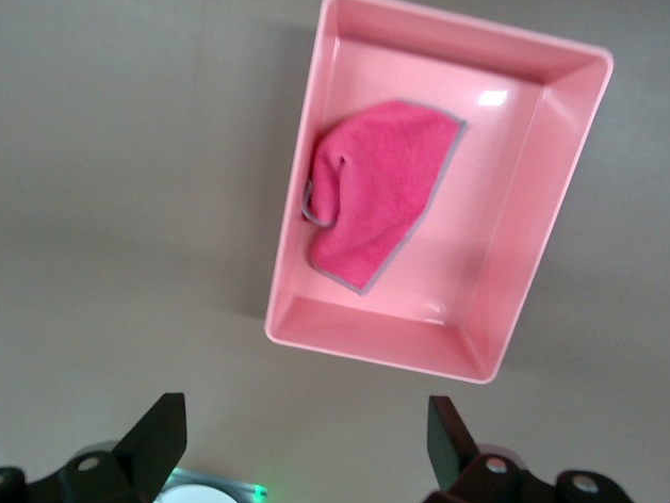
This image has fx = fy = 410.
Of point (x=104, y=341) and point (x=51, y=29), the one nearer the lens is point (x=51, y=29).
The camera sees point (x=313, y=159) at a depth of 17 inches.
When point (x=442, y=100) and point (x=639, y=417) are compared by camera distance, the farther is point (x=639, y=417).
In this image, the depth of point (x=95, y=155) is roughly 18 inches.
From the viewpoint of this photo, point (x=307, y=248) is 19 inches away.
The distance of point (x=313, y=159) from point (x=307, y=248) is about 4 inches.
